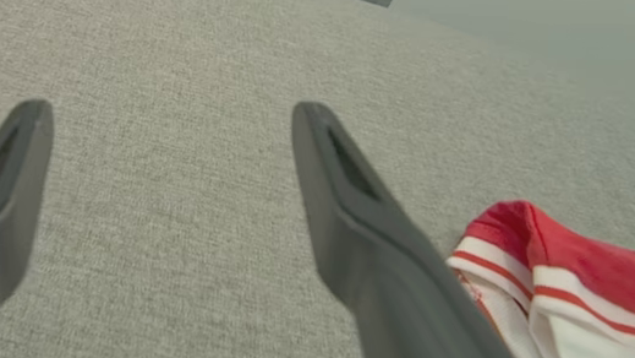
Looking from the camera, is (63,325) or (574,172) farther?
(574,172)

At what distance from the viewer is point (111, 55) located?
0.263 m

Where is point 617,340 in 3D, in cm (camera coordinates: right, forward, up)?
(10.3, 25.0, -5.5)

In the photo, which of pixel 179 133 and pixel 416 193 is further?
pixel 416 193

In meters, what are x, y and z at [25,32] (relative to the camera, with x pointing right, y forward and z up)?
(-0.134, 0.250, 0.067)

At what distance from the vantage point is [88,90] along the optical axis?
241 mm

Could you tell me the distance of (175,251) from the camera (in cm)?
20.8

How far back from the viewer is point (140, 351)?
18.0 centimetres

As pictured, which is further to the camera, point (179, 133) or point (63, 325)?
point (179, 133)

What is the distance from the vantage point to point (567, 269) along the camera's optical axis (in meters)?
0.257

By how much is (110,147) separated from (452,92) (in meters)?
0.216

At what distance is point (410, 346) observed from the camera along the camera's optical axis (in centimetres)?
7.5

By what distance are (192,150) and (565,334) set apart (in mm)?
149

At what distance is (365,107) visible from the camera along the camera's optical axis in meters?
0.319

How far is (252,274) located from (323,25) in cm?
20.8

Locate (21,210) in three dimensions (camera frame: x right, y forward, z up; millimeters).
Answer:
(-40, 77, -5)

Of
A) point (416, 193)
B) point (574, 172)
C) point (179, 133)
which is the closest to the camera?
point (179, 133)

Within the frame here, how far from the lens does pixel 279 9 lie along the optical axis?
1.220 ft

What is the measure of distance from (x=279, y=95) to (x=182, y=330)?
140 mm

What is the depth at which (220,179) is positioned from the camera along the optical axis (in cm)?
23.9

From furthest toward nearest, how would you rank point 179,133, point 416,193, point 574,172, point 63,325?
point 574,172 → point 416,193 → point 179,133 → point 63,325

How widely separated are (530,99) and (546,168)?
75mm

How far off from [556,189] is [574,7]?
556 mm
